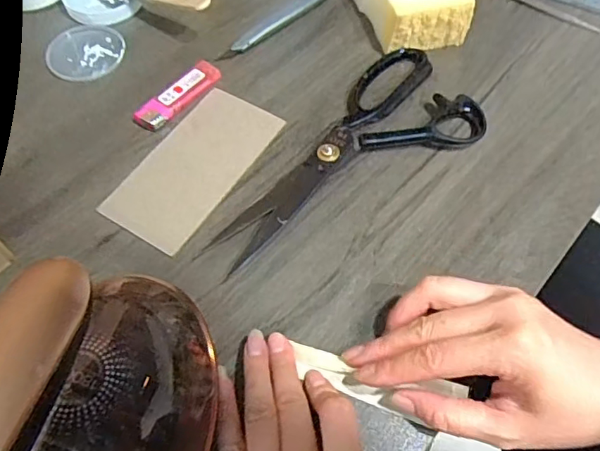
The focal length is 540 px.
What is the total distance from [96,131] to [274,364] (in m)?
0.236

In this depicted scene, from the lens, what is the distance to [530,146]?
41.4 cm

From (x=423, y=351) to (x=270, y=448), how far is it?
0.092 m

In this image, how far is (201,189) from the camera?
392mm

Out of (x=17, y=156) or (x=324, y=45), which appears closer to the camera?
(x=17, y=156)

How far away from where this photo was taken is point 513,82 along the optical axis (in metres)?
0.450

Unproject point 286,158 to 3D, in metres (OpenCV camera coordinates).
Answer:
(-0.010, -0.050, 0.407)

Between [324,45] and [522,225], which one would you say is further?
[324,45]

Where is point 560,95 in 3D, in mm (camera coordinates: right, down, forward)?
(212, -106, 441)

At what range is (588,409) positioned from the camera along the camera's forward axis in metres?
0.271

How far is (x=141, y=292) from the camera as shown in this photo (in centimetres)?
27.2

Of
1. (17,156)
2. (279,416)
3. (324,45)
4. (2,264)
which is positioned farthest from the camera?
(324,45)

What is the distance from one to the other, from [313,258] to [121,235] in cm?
13.3

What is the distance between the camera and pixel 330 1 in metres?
0.490

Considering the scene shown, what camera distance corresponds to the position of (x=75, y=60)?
45.5 centimetres

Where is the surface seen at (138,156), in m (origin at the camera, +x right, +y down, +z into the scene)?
(-0.121, -0.051, 0.406)

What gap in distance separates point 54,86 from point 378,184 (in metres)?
0.275

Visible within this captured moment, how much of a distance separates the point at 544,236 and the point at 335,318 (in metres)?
0.158

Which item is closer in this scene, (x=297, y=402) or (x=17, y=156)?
(x=297, y=402)

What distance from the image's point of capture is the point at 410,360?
0.284 m

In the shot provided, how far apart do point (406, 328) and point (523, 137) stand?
203 mm

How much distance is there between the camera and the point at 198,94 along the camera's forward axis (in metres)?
0.429

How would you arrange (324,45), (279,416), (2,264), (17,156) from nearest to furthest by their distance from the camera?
(279,416) → (2,264) → (17,156) → (324,45)
